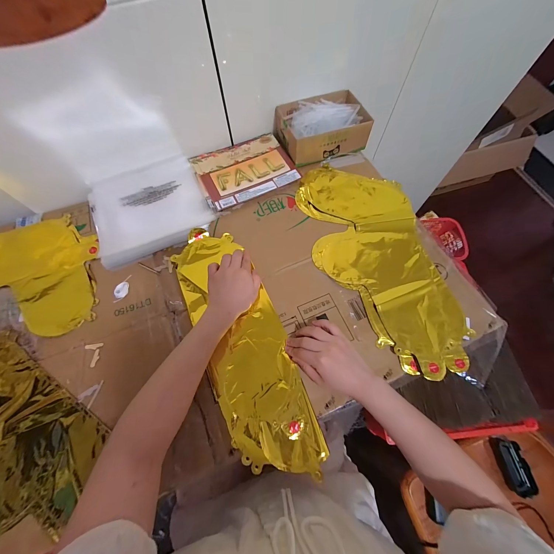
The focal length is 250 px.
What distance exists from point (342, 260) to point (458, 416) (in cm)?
47.6

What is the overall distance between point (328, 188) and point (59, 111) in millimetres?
530

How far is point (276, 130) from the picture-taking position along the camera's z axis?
59.5 centimetres

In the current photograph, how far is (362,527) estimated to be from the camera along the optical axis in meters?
0.262

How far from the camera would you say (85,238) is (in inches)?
19.92

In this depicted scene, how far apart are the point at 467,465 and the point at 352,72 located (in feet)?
2.597

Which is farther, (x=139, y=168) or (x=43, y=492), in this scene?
(x=139, y=168)

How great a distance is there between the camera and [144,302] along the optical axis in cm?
44.3

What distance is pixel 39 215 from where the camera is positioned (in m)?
0.534

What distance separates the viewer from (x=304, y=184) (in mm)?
546

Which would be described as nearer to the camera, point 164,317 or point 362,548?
point 362,548

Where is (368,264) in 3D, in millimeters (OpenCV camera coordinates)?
(174, -24, 467)

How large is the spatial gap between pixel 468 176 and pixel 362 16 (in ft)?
5.415

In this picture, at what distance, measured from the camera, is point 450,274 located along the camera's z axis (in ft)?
1.514

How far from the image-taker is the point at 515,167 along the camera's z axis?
1.478m

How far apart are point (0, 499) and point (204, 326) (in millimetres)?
357

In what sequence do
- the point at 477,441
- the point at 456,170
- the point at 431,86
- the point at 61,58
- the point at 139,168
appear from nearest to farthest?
the point at 61,58
the point at 139,168
the point at 477,441
the point at 431,86
the point at 456,170

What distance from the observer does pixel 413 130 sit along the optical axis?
3.708 feet

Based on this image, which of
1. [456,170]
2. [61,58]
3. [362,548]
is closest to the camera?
[362,548]

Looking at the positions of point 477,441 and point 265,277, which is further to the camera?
point 477,441

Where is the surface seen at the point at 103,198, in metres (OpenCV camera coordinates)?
(-0.364, -0.163, 0.514)

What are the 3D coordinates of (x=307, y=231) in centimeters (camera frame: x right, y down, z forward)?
(6.1, -9.4, 50.0)

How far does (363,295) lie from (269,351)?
195 millimetres
